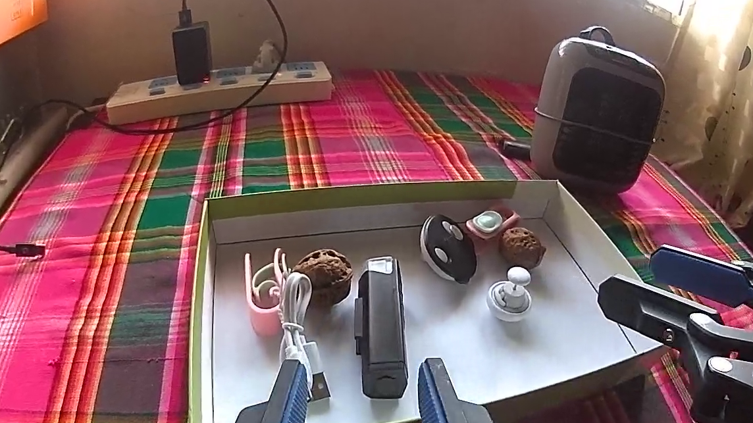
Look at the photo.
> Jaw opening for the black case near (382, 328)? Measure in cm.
2.3 cm.
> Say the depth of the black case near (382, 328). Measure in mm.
177 mm.
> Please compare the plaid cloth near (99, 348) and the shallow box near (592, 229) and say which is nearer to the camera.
The plaid cloth.
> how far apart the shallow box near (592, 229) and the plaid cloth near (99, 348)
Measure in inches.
12.2 in.
